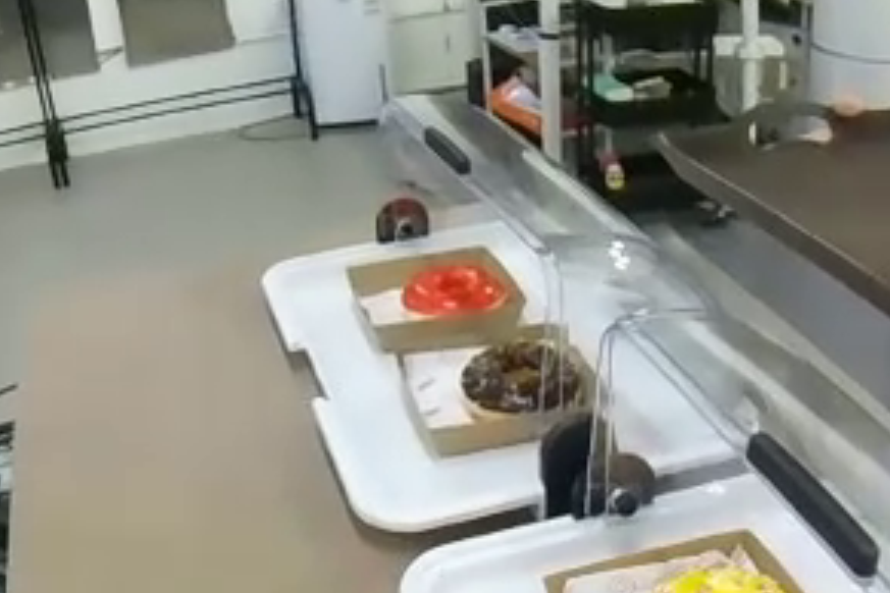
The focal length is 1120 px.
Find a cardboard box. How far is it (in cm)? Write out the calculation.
Position in the image: (414, 334)
Endpoints: (358, 312), (521, 289)
Size in pixels = √((521 − 358)² + (312 − 289)²) = 165 px
Physical size ≈ 14.3 cm
Distance = focal length × physical size ÷ size in pixels = 1120 × 14.3 ÷ 165 = 97.1 cm
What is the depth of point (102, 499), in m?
0.797
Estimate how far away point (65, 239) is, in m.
3.235
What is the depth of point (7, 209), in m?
3.596
